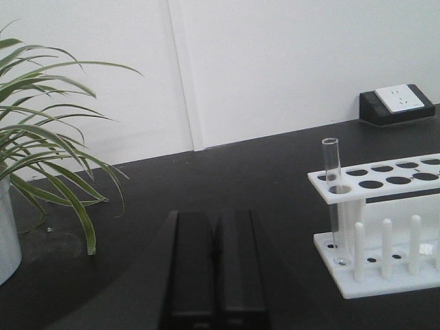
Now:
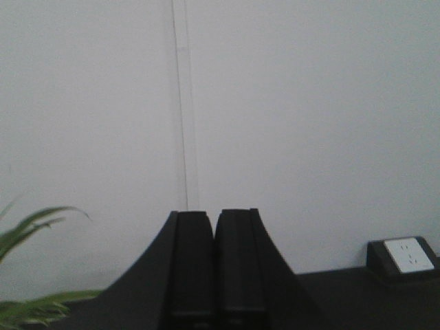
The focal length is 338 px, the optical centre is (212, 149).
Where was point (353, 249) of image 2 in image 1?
[346, 102]
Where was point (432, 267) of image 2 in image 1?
[422, 105]
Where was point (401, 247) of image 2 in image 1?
[392, 92]
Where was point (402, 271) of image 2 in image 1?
[393, 111]
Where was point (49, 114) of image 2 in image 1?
out of view
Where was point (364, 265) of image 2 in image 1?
[357, 117]
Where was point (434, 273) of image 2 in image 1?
[426, 111]
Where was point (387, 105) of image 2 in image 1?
out of view
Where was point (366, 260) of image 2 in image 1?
[358, 112]
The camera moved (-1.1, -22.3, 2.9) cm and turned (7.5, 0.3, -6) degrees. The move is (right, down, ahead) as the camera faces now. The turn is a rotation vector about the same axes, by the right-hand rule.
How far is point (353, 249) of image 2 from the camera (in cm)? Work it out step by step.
Match in image 1: (346, 102)
Lens distortion: small
With the camera's turn undone = (346, 102) rotated by (-7.5, -0.3, 6) degrees = (345, 161)
Disparity in y = 161 - 249 = -88 px
Pixels from centre = 161 - 149 = 12 px
Depth = (focal length · move down - pixels from centre · move ahead) / disparity = (338 · (-22.3) - 12 · 2.9) / (-88) = (-7537.4 - 34.8) / (-88) = -7572.2 / (-88) = 86.0 cm
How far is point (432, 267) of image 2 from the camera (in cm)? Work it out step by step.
Match in image 1: (422, 105)
Lens distortion: small
With the camera's turn undone = (422, 105) rotated by (-7.5, -0.3, 6) degrees = (420, 171)
Disparity in y = 171 - 267 = -96 px
Pixels from centre = 171 - 149 = 22 px
Depth = (focal length · move down - pixels from centre · move ahead) / disparity = (338 · (-22.3) - 22 · 2.9) / (-96) = (-7537.4 - 63.8) / (-96) = -7601.2 / (-96) = 79.2 cm
